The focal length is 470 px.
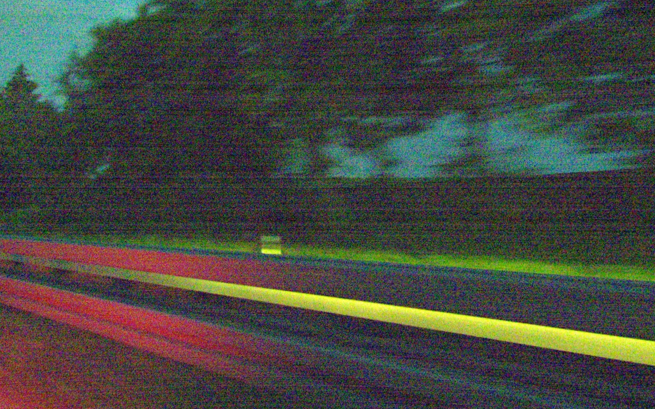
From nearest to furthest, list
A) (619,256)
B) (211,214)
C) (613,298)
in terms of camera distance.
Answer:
(613,298) → (619,256) → (211,214)

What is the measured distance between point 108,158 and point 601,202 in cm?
2401

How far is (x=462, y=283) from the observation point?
13213 mm

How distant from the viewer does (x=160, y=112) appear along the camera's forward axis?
2441 centimetres

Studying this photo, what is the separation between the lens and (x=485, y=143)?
17666 mm

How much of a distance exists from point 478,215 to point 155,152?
16633 mm

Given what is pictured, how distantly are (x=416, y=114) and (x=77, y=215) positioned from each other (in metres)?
27.4

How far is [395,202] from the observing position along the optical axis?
62.7 feet

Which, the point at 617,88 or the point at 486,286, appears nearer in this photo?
the point at 486,286

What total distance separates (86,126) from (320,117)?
48.2 ft

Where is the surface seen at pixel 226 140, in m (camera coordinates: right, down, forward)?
(-5.10, -3.15, 23.45)

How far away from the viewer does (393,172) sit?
20.8 m

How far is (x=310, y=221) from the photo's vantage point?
20.2 metres

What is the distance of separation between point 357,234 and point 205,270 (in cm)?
713

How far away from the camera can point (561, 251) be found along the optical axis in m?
14.6

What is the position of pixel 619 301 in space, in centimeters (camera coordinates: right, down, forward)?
(583, 190, 1022)

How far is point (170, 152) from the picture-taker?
28294 millimetres

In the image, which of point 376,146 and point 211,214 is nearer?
point 376,146

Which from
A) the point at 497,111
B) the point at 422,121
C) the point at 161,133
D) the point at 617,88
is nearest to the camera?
the point at 617,88

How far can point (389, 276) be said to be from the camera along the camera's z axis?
14140 mm

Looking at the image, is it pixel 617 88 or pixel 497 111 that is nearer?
pixel 617 88

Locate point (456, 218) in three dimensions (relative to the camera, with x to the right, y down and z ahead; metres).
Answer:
(4.50, 0.48, 17.30)

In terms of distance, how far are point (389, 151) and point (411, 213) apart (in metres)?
3.25
